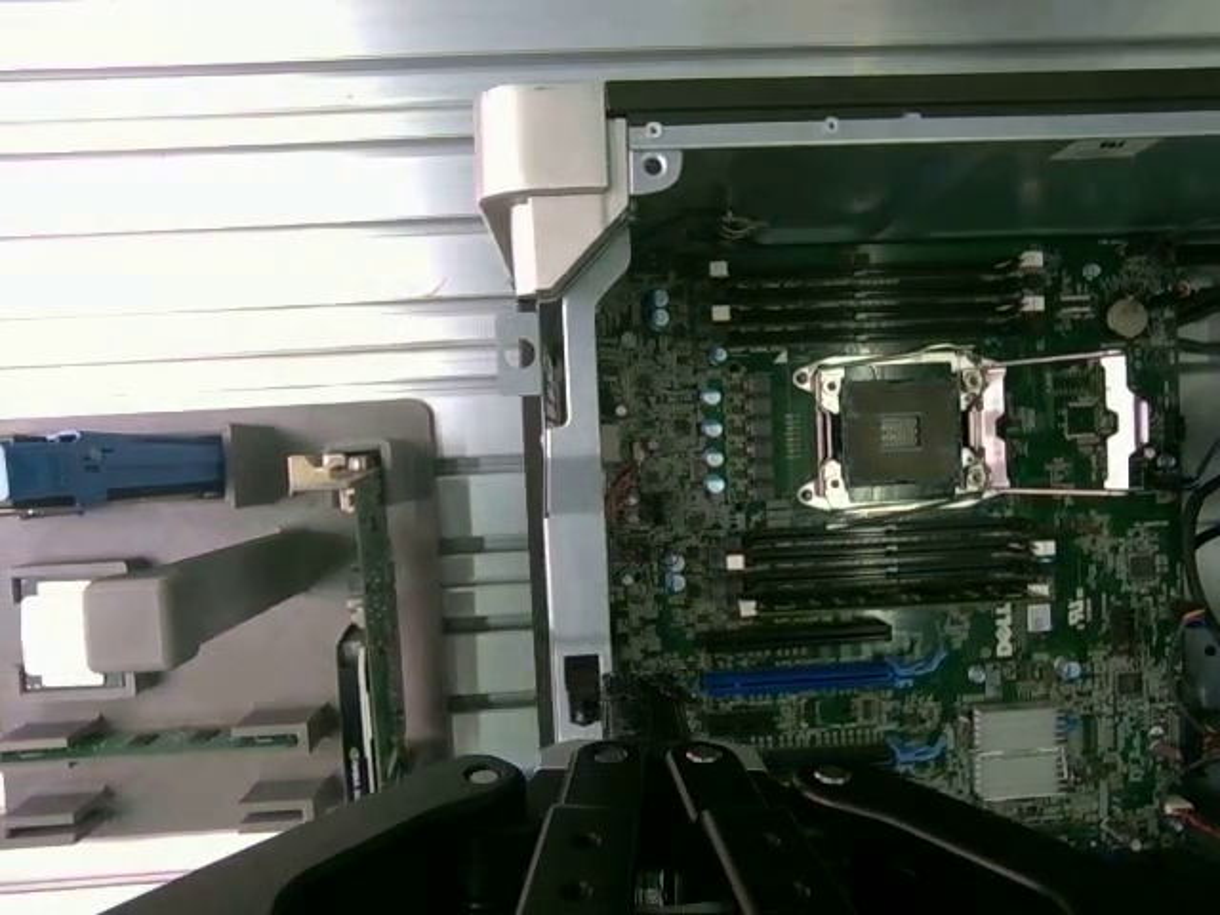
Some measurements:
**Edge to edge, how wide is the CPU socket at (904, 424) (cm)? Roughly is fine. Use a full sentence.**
The CPU socket at (904, 424) is approximately 8 cm in width.

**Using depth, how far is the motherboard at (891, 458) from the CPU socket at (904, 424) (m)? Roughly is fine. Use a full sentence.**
Going straight from the motherboard at (891, 458) to the CPU socket at (904, 424) covers 0.02 m.

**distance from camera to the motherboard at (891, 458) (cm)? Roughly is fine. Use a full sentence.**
The camera is separated from the motherboard at (891, 458) by 36 cm.

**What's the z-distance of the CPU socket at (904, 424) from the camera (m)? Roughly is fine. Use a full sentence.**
From the viewpoint of this photo, the CPU socket at (904, 424) is 0.36 m away.

